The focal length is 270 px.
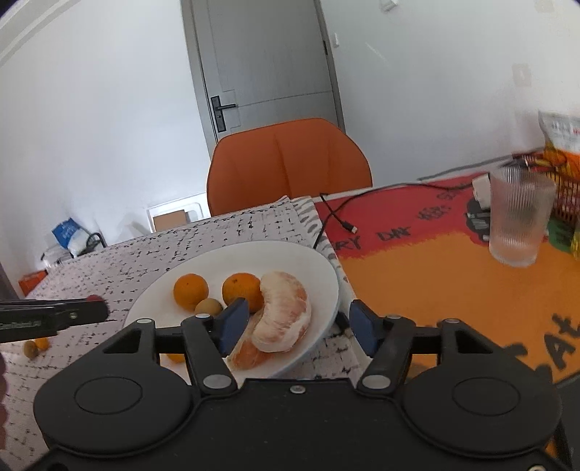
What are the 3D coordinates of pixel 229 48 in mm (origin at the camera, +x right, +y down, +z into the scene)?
(-433, -1198, 1347)

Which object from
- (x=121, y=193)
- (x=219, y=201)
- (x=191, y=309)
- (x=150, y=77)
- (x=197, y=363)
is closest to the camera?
(x=197, y=363)

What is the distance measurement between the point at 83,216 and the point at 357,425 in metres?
2.29

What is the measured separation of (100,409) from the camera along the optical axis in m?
0.04

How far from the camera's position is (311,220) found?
1.372 feet

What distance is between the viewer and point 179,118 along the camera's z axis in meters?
1.49

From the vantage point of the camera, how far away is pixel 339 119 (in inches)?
65.09

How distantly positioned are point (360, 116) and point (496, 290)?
1378mm

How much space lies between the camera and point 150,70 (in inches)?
51.39

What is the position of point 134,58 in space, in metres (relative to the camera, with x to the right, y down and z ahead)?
(-1.080, -1.200, 1.236)

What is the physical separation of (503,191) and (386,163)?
3.567 ft

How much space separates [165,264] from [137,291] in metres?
0.07

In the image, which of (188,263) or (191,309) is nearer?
(191,309)

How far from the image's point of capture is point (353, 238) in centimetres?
37.8

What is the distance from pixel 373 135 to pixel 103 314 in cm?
137.9

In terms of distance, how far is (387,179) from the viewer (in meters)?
1.28

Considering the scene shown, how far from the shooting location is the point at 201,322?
8.7 centimetres

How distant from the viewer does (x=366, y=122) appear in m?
1.33

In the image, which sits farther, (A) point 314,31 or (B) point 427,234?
(A) point 314,31

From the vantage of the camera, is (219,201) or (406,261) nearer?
(406,261)

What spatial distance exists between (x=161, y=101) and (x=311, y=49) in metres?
1.02

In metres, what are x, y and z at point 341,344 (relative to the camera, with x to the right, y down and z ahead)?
(0.035, 0.084, 0.206)

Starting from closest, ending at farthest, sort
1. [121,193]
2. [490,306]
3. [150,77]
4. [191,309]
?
[490,306] < [191,309] < [150,77] < [121,193]
